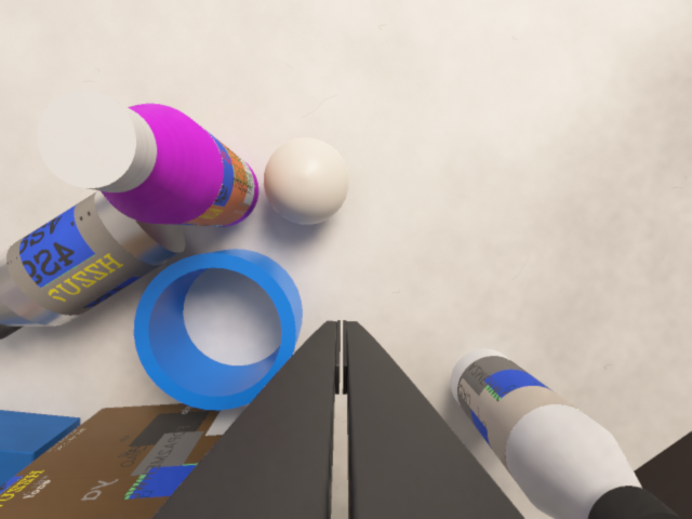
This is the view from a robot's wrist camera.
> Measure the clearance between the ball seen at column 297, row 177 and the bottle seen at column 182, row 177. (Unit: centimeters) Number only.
1
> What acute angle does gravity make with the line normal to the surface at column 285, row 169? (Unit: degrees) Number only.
24
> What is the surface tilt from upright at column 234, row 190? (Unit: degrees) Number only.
0
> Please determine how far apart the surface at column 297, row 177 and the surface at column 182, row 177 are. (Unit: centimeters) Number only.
7
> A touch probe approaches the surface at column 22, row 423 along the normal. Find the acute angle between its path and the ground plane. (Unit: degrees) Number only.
0
